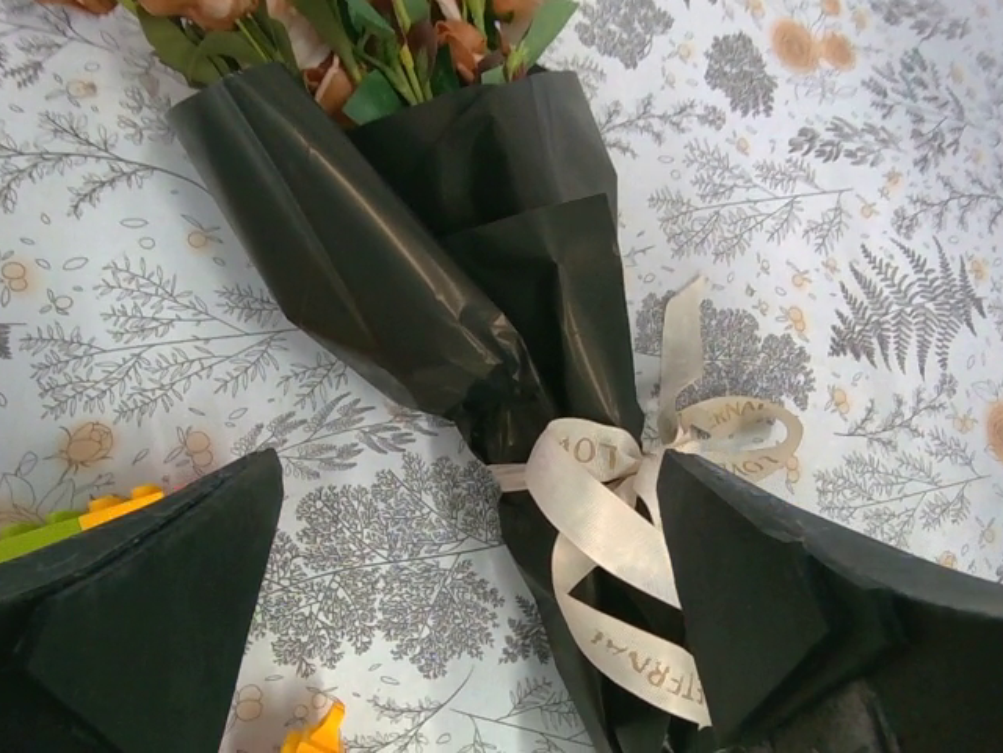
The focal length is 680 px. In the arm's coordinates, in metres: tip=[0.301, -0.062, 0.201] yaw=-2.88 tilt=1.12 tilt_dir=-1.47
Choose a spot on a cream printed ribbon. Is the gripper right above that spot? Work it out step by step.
Cream printed ribbon: at (588, 474)
Spot straight below the gripper: (350, 504)
Gap right in the image ≈ 0.076 m
Gap up in the image ≈ 0.009 m
Image right, in the arm's axes = (cos(yaw), sin(yaw)) = (cos(-2.88), sin(-2.88)) = (-0.966, -0.259)
Image up, in the arm's axes = (-sin(yaw), cos(yaw)) = (0.259, -0.966)
Move = gap right · image right + gap up · image up = 0.076 · (-0.966, -0.259) + 0.009 · (0.259, -0.966) = (-0.071, -0.028) m
Target = tip + move = (0.301, -0.062) + (-0.071, -0.028) = (0.230, -0.090) m
Distance to move = √((-0.071)² + (-0.028)²) = 0.076 m
Lined up (within 0.02 m)? 0.076 ≥ 0.02, so no
